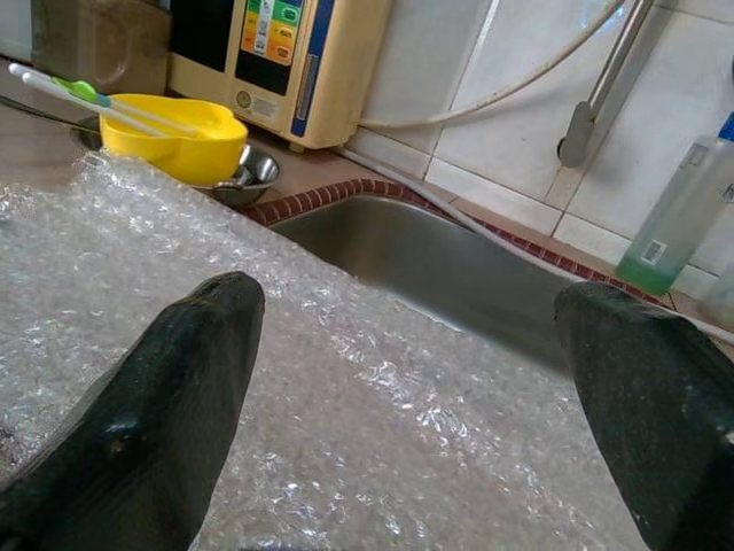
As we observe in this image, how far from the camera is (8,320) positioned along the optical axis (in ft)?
0.576

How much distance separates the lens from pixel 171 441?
5.9 centimetres

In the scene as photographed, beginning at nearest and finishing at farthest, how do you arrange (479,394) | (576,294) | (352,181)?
(576,294)
(479,394)
(352,181)

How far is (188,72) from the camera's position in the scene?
559mm

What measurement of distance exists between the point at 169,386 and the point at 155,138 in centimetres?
28.5

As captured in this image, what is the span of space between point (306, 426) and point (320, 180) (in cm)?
38.5

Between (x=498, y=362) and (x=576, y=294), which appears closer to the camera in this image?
(x=576, y=294)

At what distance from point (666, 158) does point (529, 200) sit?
0.516 feet

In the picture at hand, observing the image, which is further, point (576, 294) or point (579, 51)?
point (579, 51)

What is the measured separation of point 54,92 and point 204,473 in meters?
0.306

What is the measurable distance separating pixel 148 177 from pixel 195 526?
9.96 inches

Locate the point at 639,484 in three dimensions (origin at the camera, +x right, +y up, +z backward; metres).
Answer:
(0.043, -0.034, -0.072)

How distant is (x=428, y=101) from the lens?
0.620 metres

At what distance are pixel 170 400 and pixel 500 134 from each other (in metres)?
0.602

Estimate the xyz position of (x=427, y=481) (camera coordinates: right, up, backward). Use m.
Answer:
(0.022, -0.075, -0.161)

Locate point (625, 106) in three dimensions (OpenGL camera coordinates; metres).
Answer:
(0.301, 0.187, -0.527)

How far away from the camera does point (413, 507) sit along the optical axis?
0.151 metres

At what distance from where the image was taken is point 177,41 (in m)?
0.553

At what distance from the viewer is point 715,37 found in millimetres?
480

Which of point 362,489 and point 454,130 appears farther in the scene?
point 454,130

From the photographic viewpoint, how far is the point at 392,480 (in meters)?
0.158

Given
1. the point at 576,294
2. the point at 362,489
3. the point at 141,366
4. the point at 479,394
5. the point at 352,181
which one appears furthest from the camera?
the point at 352,181

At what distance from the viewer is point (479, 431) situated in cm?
18.7
